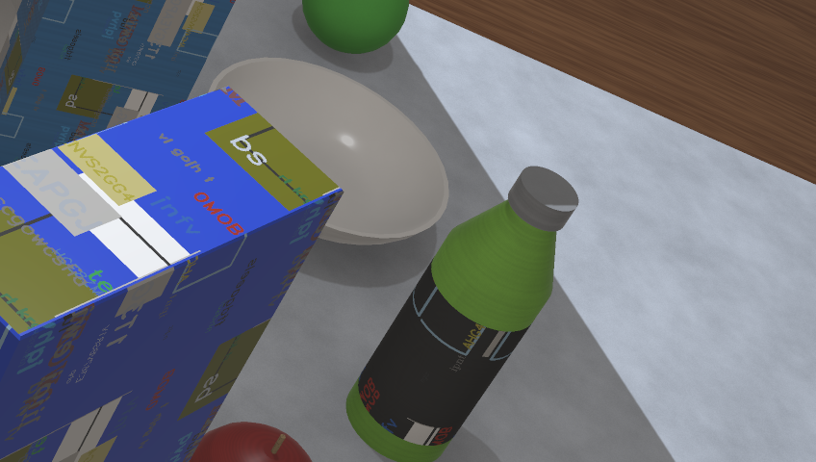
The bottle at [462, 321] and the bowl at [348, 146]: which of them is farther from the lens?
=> Comparing the bowl at [348, 146] and the bottle at [462, 321], the more distant object is the bowl.
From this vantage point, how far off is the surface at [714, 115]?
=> The surface at [714, 115] lies at roughly 278.2 centimeters from the camera.
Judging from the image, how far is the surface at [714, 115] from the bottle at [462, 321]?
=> The bottle at [462, 321] lies at a distance from the surface at [714, 115] of about 194.9 centimeters.
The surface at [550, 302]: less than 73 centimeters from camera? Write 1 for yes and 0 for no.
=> 0
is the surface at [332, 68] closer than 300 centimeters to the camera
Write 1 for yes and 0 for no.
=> 1
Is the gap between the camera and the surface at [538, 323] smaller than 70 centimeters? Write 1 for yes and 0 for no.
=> 0
